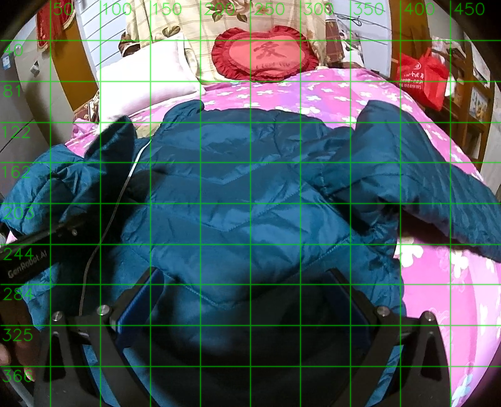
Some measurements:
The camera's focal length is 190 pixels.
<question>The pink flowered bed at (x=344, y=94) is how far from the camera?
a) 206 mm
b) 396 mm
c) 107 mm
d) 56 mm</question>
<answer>b</answer>
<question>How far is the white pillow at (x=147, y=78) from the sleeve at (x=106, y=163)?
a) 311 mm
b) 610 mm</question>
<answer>b</answer>
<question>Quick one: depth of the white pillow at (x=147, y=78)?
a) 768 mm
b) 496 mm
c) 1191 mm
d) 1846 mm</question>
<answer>b</answer>
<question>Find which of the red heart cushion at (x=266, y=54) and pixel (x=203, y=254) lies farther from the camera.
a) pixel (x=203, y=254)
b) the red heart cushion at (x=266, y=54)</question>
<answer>b</answer>
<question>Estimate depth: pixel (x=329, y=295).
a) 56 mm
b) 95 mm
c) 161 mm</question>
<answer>b</answer>
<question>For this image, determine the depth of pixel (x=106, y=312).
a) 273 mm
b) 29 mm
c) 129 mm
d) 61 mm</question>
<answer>d</answer>
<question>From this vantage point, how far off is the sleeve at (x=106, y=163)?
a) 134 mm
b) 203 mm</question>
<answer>a</answer>
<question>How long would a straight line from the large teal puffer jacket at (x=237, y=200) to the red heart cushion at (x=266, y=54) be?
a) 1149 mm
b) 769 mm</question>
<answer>b</answer>
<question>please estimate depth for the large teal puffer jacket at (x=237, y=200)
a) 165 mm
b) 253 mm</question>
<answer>a</answer>
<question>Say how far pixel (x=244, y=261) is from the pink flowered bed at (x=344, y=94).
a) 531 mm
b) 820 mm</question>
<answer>a</answer>
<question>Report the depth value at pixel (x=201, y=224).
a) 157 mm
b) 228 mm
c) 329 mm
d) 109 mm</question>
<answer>a</answer>
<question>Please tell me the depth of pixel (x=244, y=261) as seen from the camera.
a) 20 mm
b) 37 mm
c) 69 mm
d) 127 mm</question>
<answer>d</answer>
